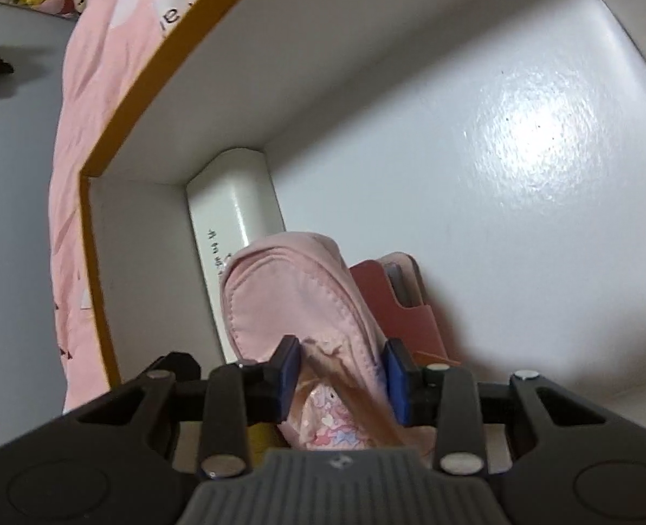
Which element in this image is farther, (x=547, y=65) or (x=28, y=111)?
(x=28, y=111)

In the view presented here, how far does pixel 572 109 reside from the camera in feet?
0.488

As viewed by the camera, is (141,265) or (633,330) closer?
(633,330)

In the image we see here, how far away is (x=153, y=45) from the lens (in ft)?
1.101

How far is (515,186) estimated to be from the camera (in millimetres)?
170

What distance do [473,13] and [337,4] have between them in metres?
0.074

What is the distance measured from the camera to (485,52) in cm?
17.1

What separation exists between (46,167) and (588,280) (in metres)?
1.716

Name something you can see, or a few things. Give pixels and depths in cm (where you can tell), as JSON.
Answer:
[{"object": "small pink pouch", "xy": [296, 289], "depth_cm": 13.8}, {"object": "white glasses case", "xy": [237, 213]}, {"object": "pink card holder", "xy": [399, 289]}]

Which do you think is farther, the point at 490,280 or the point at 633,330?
the point at 490,280

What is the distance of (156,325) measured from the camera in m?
0.233

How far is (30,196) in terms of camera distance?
122.6 cm

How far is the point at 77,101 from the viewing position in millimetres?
505

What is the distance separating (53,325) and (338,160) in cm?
137.8

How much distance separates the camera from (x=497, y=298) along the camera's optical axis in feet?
0.585

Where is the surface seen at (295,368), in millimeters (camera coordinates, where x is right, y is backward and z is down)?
(-9, -123, 33)

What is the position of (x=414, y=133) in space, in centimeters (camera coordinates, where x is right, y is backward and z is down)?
(4.7, -20.0, -6.7)

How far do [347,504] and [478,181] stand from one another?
0.167 m
